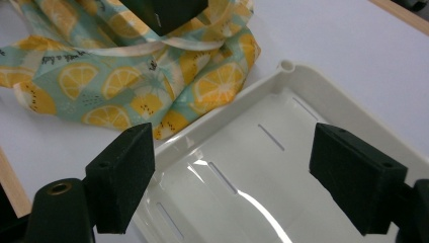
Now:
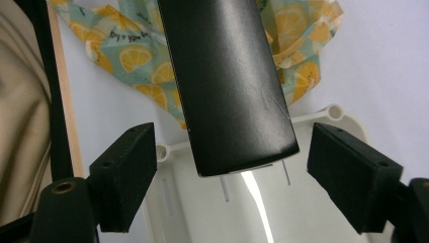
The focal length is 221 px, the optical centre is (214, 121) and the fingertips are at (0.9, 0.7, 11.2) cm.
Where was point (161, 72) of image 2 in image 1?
[112, 83]
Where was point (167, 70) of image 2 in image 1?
[117, 78]
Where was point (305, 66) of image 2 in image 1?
[242, 37]
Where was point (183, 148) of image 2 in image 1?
[166, 150]
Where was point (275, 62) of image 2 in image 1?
[217, 30]
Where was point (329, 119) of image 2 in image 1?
[285, 73]
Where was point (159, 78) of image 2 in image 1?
[112, 90]
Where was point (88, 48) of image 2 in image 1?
[18, 91]
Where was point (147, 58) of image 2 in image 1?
[92, 73]
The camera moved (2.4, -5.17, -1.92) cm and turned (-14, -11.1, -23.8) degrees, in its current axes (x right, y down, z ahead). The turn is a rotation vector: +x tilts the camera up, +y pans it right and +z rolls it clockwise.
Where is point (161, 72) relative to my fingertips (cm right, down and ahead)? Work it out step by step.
In image 1: (112, 83)
Lens distortion: small
Corrected for the turn = (112, 83) rotated by (14, 11.1, 23.8) degrees = (188, -2)
Shift in y = -2 − 72 = -74 px
Pixels from centre = -2 − 121 = -123 px
Depth = (focal length × move down − pixels from centre × move ahead) ÷ shift = (221 × (-5.17) − (-123) × (-1.92)) ÷ (-74) = (-1142.57 − 236.16) ÷ (-74) = -1378.73 ÷ (-74) = 18.6 cm
Right of the camera = (x − centre x) × depth ÷ focal length = (161 − 214) × 18.6 ÷ 221 = -4.5 cm
Down from the camera = (y − centre y) × depth ÷ focal length = (72 − 121) × 18.6 ÷ 221 = -4.1 cm
From the fingertips = (right, down, depth) − fingertips = (-4.5, -4.1, 18.6) − (0.9, 0.7, 11.2) = (-5.4, -4.8, 7.4) cm
Between the fingers? no
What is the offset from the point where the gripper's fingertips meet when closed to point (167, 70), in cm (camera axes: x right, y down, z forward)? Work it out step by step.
In image 1: (117, 78)
Lens distortion: small
Corrected for the turn = (117, 78) rotated by (14, 11.1, 23.8) degrees = (194, -6)
Shift in y = -6 − 70 = -76 px
Pixels from centre = -6 − 121 = -127 px
Depth = (focal length × move down − pixels from centre × move ahead) ÷ shift = (221 × (-5.17) − (-127) × (-1.92)) ÷ (-76) = (-1142.57 − 243.84) ÷ (-76) = -1386.41 ÷ (-76) = 18.2 cm
Right of the camera = (x − centre x) × depth ÷ focal length = (167 − 214) × 18.2 ÷ 221 = -3.9 cm
Down from the camera = (y − centre y) × depth ÷ focal length = (70 − 121) × 18.2 ÷ 221 = -4.2 cm
From the fingertips = (right, down, depth) − fingertips = (-3.9, -4.2, 18.2) − (0.9, 0.7, 11.2) = (-4.8, -4.9, 7.0) cm
Between the fingers? no
